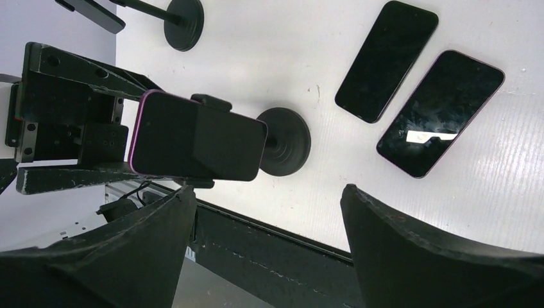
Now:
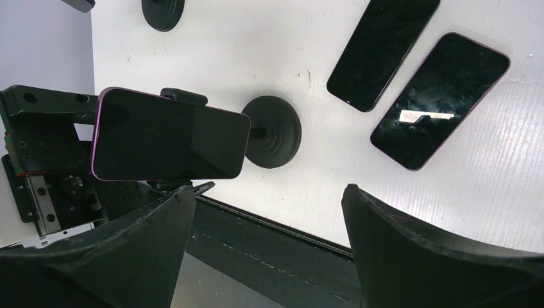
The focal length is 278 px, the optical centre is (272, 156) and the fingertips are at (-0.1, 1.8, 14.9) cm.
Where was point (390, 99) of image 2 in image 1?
[394, 111]
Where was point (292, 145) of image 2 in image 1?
[301, 154]
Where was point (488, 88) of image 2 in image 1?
[486, 99]
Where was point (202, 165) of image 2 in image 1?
[222, 166]
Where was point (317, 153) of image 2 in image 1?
[325, 162]
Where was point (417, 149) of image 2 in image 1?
[421, 157]
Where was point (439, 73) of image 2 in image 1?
[440, 87]
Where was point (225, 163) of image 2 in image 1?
[243, 165]
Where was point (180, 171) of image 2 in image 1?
[203, 170]
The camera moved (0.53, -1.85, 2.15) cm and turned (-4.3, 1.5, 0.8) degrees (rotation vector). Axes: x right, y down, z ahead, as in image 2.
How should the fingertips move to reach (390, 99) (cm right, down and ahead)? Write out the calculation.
In image 1: (394, 111)
Lens distortion: small
Without the rotation = (394, 111) rotated by (4.3, -1.5, -0.8) degrees = (386, 88)
Shift in y = 88 - 99 = -11 px
Pixels from centre = 88 - 156 = -68 px
Depth = (focal length · move down - pixels from centre · move ahead) / shift = (278 · (-1.85) - (-68) · 2.15) / (-11) = (-514.3 - (-146.2)) / (-11) = -368.1 / (-11) = 33.5 cm
Right of the camera ≈ 14.4 cm
Down from the camera ≈ -6.9 cm
Offset = (right, down, depth) - fingertips = (14.4, -6.9, 33.5) - (-0.1, 1.8, 14.9) = (14.5, -8.7, 18.6) cm
Would the fingertips close on that exact spot? no
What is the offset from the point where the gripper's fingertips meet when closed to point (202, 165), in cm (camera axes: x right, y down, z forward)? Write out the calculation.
In image 1: (222, 166)
Lens distortion: small
Without the rotation = (222, 166) rotated by (4.3, -1.5, -0.8) degrees = (214, 146)
Shift in y = 146 - 165 = -19 px
Pixels from centre = 146 - 156 = -10 px
Depth = (focal length · move down - pixels from centre · move ahead) / shift = (278 · (-1.85) - (-10) · 2.15) / (-19) = (-514.3 - (-21.5)) / (-19) = -492.8 / (-19) = 25.9 cm
Right of the camera = (x - centre x) · depth / focal length = (202 - 272) · 25.9 / 278 = -6.5 cm
Down from the camera = (y - centre y) · depth / focal length = (165 - 156) · 25.9 / 278 = 0.8 cm
Offset = (right, down, depth) - fingertips = (-6.5, 0.8, 25.9) - (-0.1, 1.8, 14.9) = (-6.4, -1.0, 11.0) cm
Would the fingertips close on that exact spot? no
